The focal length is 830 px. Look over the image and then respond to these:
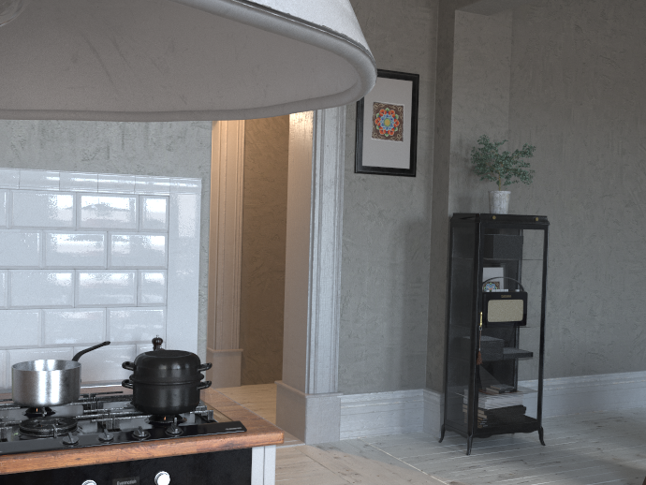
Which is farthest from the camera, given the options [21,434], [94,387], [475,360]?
[475,360]

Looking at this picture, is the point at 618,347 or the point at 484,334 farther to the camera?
the point at 618,347

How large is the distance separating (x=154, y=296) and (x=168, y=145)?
1.62 feet

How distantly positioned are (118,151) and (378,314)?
9.81ft

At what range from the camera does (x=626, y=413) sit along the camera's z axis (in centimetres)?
619

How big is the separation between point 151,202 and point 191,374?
76 cm

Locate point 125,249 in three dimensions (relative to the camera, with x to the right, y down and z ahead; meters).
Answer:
(-0.62, 0.02, 2.65)

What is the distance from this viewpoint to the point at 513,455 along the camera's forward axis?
4.99 metres

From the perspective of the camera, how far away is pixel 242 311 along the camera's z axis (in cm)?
689

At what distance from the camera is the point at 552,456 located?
16.3ft

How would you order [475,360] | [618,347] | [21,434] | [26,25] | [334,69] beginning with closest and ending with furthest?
1. [334,69]
2. [26,25]
3. [21,434]
4. [475,360]
5. [618,347]

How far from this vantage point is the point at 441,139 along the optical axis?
5.44m

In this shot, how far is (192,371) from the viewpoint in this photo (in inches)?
83.5

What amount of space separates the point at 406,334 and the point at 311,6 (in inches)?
207

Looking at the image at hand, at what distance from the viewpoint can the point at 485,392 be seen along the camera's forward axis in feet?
16.4

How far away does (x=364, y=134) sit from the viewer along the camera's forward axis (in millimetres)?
5281

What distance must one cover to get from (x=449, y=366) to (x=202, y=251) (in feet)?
9.12

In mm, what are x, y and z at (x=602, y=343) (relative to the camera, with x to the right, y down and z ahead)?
(2139, 771, 6251)

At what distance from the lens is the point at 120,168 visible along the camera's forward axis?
8.78ft

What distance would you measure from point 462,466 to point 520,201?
79.9 inches

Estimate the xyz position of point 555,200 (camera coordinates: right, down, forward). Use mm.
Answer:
(1702, -305, 5998)

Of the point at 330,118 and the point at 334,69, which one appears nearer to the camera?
the point at 334,69

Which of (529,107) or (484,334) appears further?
(529,107)
